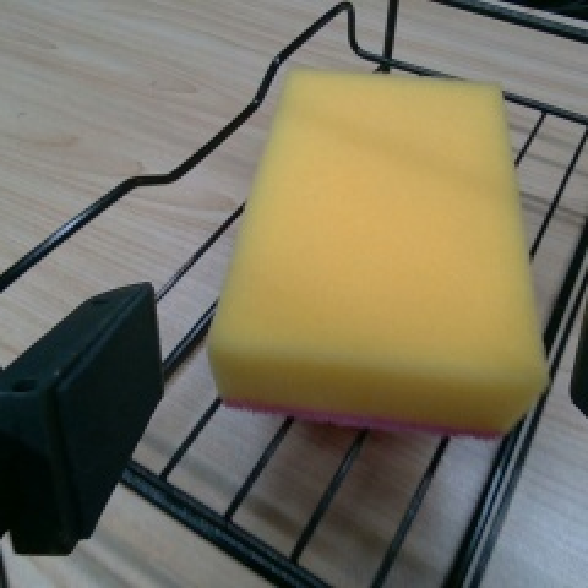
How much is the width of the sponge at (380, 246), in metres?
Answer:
0.068m wide.
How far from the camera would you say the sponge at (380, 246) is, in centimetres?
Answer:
Close to 12.5cm.
